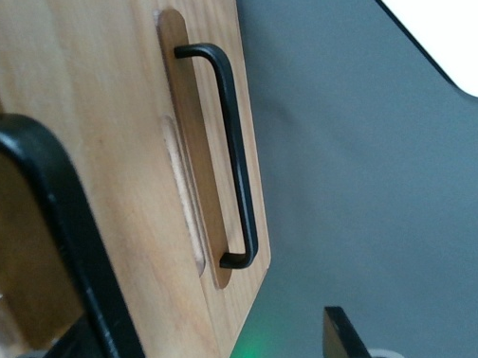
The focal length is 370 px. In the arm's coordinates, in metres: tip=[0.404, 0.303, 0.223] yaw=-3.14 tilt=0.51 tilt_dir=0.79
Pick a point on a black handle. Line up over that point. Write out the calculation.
Black handle: at (210, 52)
Going straight down, the gripper lands at: (315, 133)
Offset right in the image ≈ -0.047 m
Offset up in the image ≈ 0.090 m
Image right, in the arm's axes = (cos(yaw), sin(yaw)) = (cos(-3.14), sin(-3.14)) = (-1.000, -0.002)
Image up, in the arm's axes = (-sin(yaw), cos(yaw)) = (0.002, -1.000)
Move = offset right × image right + offset up × image up = -0.047 × (-1.000, -0.002) + 0.090 × (0.002, -1.000) = (0.047, -0.090) m
Target = tip + move = (0.404, 0.303) + (0.047, -0.090) = (0.451, 0.213) m
Length of the move = √(0.047² + (-0.090)²) = 0.102 m
Lined up before moving (within 0.02 m)? 0.102 ≥ 0.02, so no
